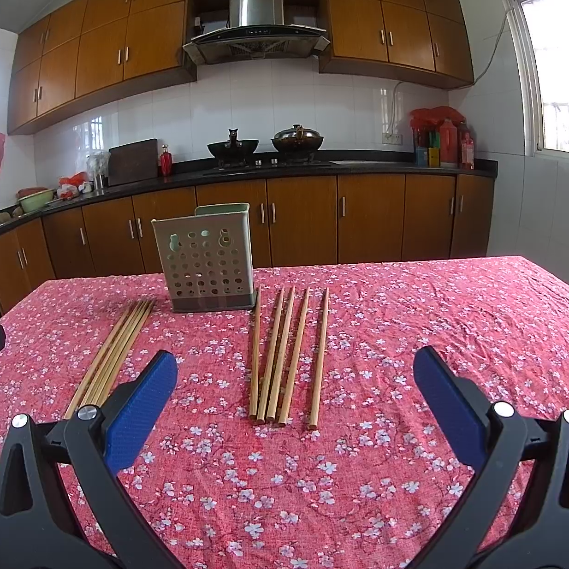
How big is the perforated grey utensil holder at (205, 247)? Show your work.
Actual size ≈ 15.7 cm
Opposite edges: (199, 206), (206, 311)
Size in pixels = √((206 - 199)² + (311 - 206)²) = 105 px
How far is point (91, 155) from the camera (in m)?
1.606
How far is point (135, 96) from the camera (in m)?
1.608
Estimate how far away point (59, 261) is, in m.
1.433
